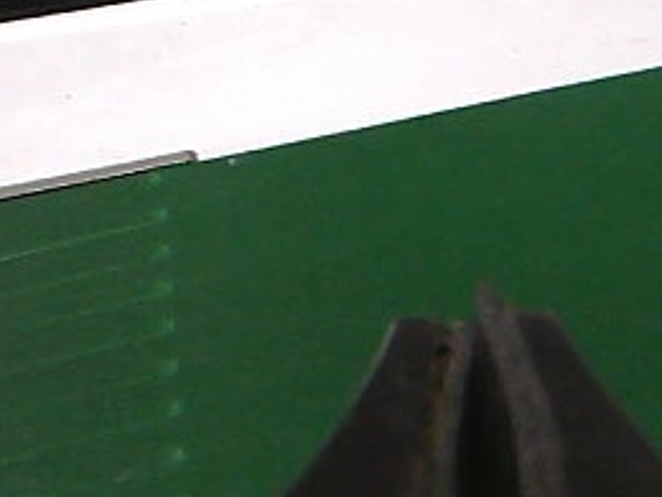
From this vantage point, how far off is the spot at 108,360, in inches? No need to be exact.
15 in
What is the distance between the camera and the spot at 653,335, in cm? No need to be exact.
35 cm
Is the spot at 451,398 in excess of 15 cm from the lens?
no
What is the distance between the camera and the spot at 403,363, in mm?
108 mm
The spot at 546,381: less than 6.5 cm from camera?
no
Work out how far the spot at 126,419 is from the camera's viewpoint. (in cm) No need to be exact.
36 cm
